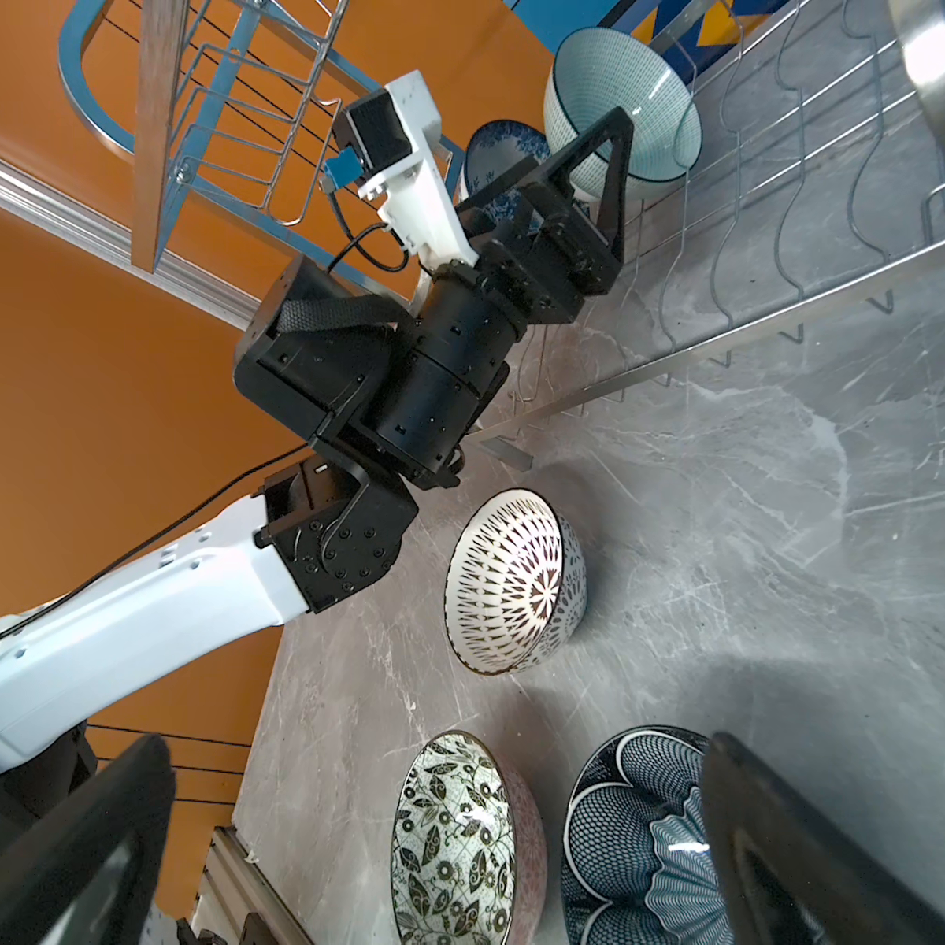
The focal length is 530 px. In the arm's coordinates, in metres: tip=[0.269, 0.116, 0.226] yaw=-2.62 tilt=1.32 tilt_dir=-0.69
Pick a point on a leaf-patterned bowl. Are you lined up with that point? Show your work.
Leaf-patterned bowl: at (469, 838)
Spot straight below the gripper: (912, 848)
Gap right in the image ~ -0.240 m
Gap up in the image ~ 0.017 m
Image right, in the arm's axes = (cos(yaw), sin(yaw)) = (cos(-2.62), sin(-2.62)) = (-0.867, -0.498)
Image up, in the arm's axes = (-sin(yaw), cos(yaw)) = (0.498, -0.867)
Move = gap right * image right + gap up * image up = -0.240 * (-0.867, -0.498) + 0.017 * (0.498, -0.867) = (0.217, 0.105) m
New position = tip + move = (0.269, 0.116) + (0.217, 0.105) = (0.486, 0.221) m
Length of the move = sqrt(0.217**2 + 0.105**2) = 0.241 m
Lined up (within 0.02 m)? 0.241 >= 0.02, so no
